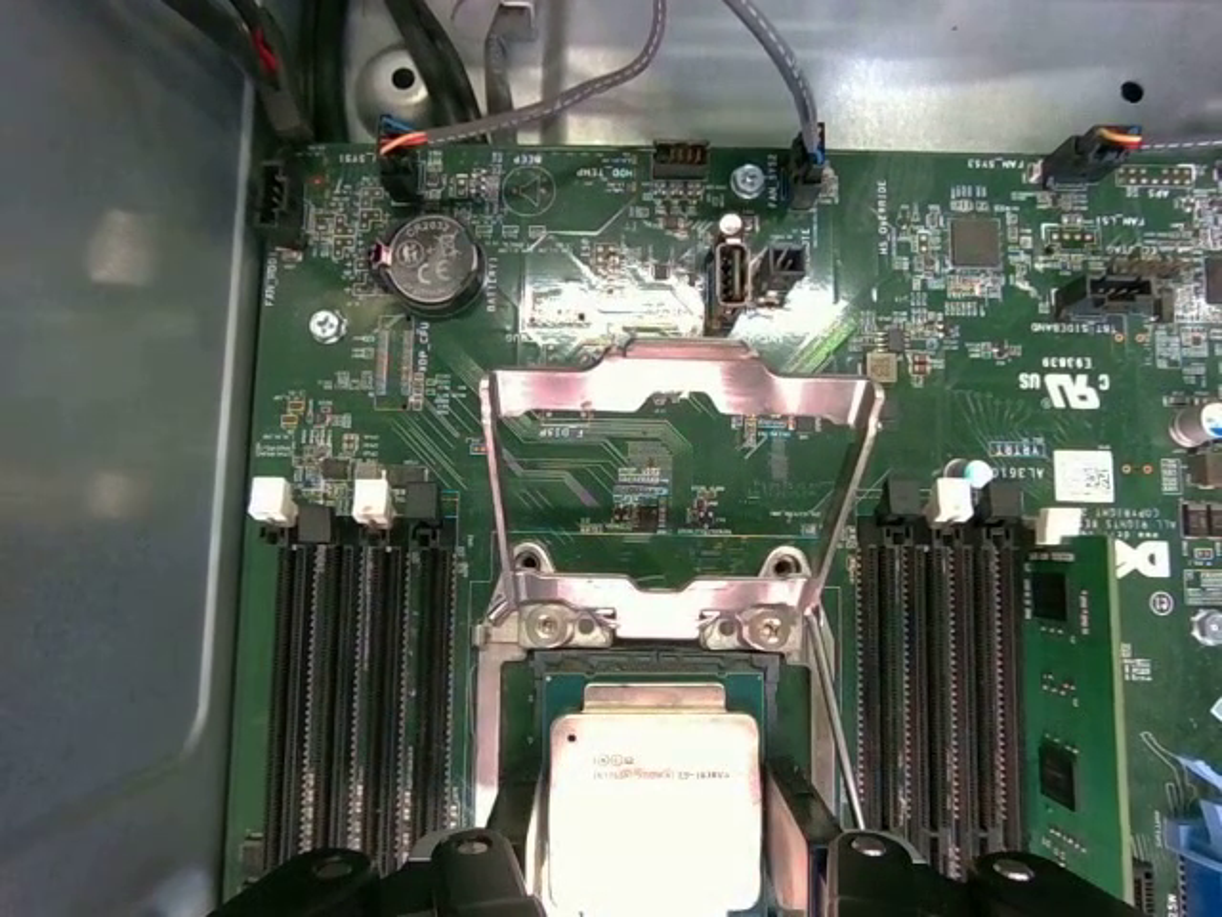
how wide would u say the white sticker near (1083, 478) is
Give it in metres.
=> 0.013m
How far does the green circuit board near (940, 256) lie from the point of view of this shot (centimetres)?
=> 17.1cm
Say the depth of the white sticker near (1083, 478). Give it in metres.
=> 0.166m
